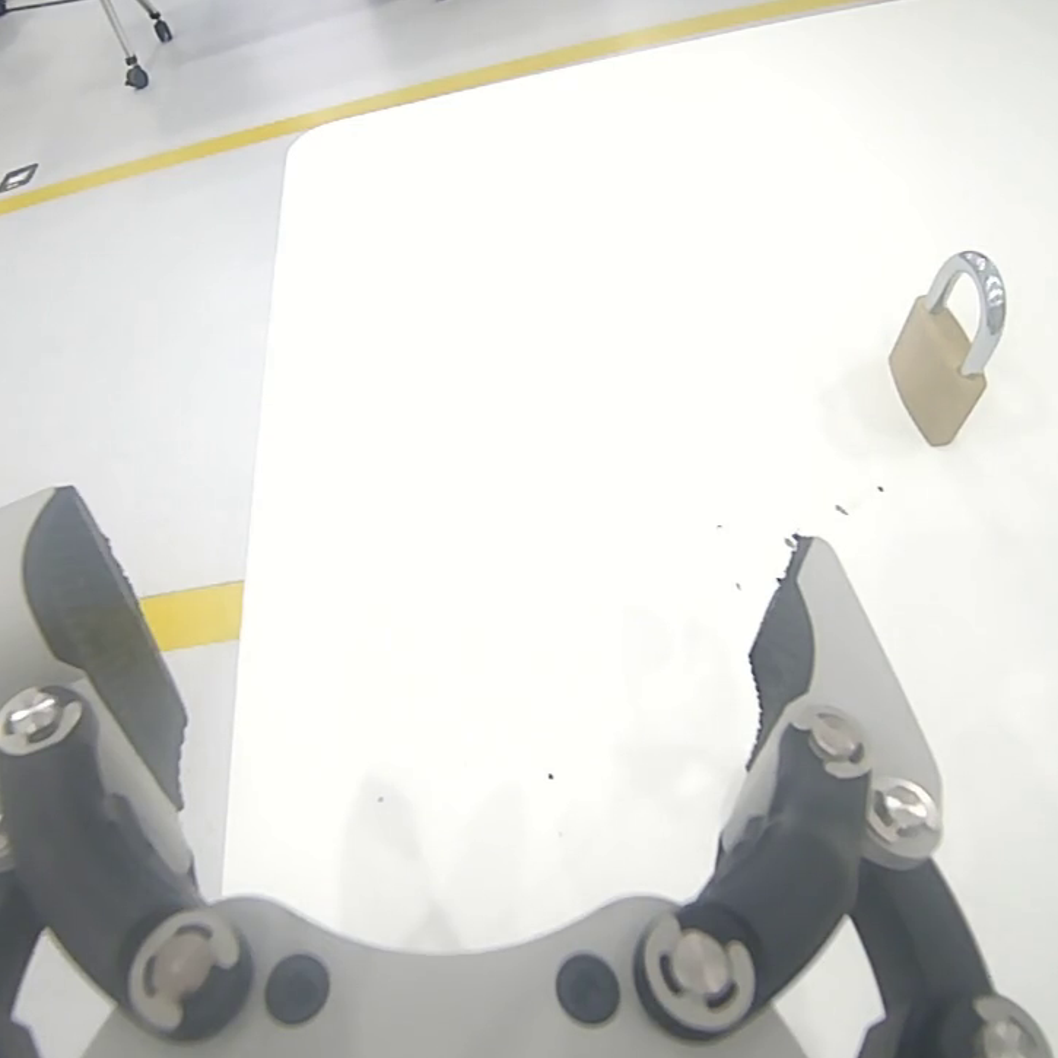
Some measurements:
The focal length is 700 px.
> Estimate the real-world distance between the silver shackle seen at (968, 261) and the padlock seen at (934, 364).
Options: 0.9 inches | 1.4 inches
1.4 inches
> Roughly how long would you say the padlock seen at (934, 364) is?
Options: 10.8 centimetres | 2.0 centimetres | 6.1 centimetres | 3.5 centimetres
6.1 centimetres
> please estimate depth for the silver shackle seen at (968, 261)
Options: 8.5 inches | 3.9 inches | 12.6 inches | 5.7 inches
8.5 inches
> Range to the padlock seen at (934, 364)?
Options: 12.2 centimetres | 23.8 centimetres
23.8 centimetres
